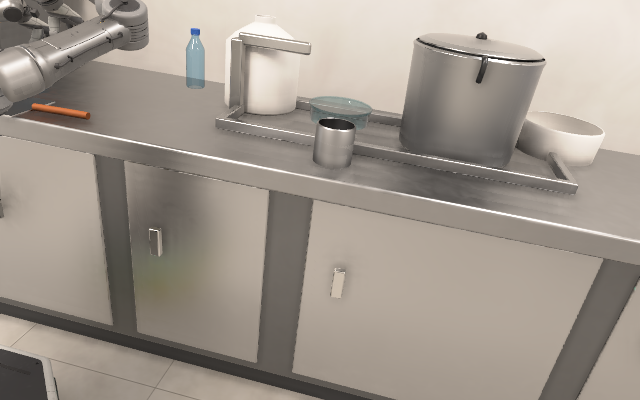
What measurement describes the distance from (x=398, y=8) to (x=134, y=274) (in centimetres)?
151.2

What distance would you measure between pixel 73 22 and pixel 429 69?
3.442 ft

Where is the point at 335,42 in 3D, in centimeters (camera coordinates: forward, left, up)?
(213.5, -7.0, 71.6)

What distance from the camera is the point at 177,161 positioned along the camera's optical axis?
4.236ft

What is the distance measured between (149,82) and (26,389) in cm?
113.1

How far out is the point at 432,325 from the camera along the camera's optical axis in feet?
4.76

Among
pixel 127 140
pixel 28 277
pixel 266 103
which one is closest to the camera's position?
pixel 127 140

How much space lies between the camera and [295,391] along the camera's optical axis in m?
1.74

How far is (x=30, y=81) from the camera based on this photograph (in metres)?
0.91

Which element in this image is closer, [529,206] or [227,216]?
[529,206]

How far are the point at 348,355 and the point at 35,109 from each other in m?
1.25

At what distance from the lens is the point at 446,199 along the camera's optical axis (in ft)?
3.90

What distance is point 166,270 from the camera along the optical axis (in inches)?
62.64

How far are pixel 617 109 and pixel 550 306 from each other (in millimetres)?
1137

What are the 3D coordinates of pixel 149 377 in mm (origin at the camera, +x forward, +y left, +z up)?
(1727, 627, -653)

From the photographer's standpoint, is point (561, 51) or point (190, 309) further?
point (561, 51)

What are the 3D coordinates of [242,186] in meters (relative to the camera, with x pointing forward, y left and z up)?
(1.387, 0.229, 0.040)

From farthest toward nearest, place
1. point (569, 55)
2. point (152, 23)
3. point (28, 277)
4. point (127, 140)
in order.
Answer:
point (152, 23), point (569, 55), point (28, 277), point (127, 140)

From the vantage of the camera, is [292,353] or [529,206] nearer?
[529,206]

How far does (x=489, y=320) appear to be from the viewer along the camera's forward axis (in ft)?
4.59

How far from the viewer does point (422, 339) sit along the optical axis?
1.48 metres

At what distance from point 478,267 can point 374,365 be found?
1.669ft

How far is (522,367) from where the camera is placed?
1.45 meters
